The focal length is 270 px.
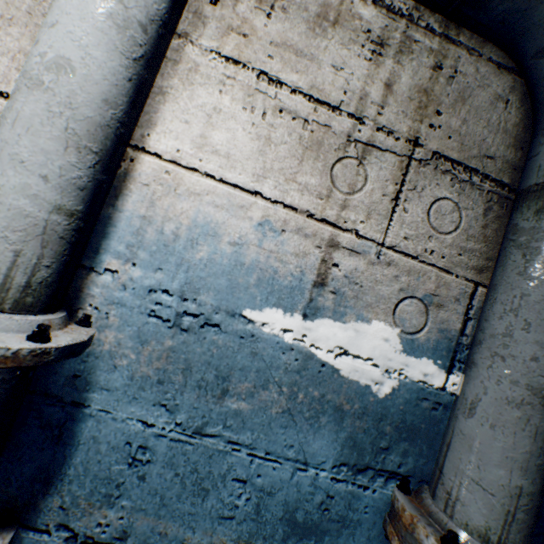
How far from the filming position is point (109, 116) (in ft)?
1.93

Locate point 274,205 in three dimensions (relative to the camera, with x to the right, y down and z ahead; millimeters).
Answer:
(8, -189, 772)

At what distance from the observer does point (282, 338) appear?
2.51 feet

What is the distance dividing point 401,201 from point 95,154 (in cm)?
81

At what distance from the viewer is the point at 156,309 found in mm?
724

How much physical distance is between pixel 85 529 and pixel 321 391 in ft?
2.27

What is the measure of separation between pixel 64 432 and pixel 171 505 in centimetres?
33

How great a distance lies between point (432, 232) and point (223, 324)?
2.23 feet

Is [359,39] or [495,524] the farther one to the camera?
[359,39]

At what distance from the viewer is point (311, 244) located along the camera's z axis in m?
0.78

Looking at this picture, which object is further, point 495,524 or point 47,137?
point 495,524

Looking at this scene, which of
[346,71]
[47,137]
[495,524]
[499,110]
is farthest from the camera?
[499,110]

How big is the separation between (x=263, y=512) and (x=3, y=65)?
1359 millimetres

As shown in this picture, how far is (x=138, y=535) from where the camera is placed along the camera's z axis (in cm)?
70

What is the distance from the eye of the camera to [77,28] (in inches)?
21.0

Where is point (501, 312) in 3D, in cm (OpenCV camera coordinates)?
(62, 11, 74)

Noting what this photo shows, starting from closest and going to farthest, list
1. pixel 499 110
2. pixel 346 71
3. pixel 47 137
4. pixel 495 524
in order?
pixel 47 137 → pixel 495 524 → pixel 346 71 → pixel 499 110

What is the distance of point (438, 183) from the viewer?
2.75ft

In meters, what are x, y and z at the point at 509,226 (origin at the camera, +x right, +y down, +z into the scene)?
(0.71, -0.14, 0.81)

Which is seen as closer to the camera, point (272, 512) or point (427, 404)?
point (272, 512)

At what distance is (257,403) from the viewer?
0.75m

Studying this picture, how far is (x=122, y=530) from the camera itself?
2.29 ft

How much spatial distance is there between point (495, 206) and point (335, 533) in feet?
3.56
